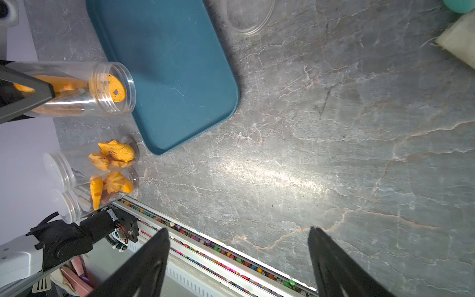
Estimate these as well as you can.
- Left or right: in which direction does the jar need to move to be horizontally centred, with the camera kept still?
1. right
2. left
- 1. right
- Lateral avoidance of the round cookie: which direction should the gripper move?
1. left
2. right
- 2. right
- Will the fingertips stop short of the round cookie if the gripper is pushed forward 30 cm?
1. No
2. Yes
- 1. No
